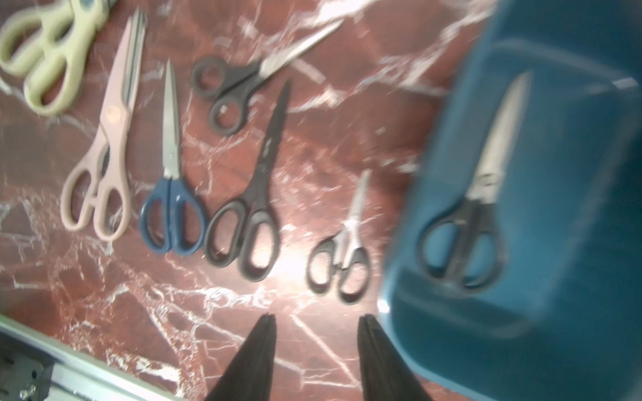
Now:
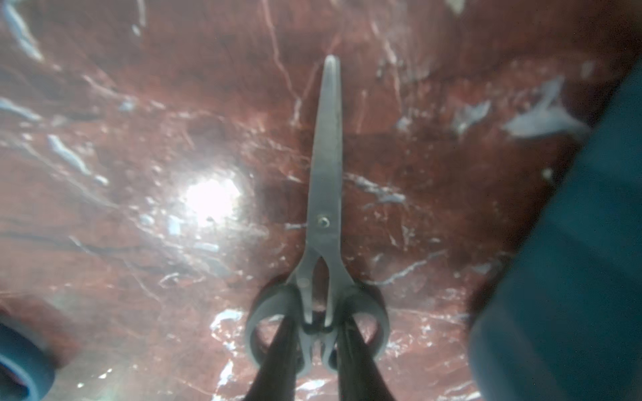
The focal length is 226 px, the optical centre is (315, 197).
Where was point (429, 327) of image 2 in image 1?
[376, 260]
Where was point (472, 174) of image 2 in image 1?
[389, 182]
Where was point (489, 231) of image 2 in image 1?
[399, 208]
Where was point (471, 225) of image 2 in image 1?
[391, 204]
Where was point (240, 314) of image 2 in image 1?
[293, 228]
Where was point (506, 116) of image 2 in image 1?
[398, 163]
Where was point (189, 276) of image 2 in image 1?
[281, 202]
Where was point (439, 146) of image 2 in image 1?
[377, 169]
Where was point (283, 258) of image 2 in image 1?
[318, 202]
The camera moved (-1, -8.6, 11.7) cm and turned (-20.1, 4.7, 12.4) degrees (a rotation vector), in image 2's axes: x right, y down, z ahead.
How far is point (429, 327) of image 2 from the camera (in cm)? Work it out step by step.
In image 1: (376, 260)
Lens distortion: small, but non-square pixels can throw off triangulation
Depth ≈ 10.0 cm
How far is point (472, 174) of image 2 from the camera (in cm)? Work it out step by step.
In image 1: (389, 182)
Lens distortion: small
With the camera's turn undone = (389, 182) rotated by (20.1, -4.7, -12.4) degrees = (361, 83)
Parallax in x = 361 − 472 = -111 px
Pixels from centre = 361 − 315 = 46 px
Depth = (focal length × move right − pixels from centre × move ahead) ÷ parallax = (226 × (-1) − 46 × 11.7) ÷ (-111) = (-226 − 538.2) ÷ (-111) = -764.2 ÷ (-111) = 6.9 cm
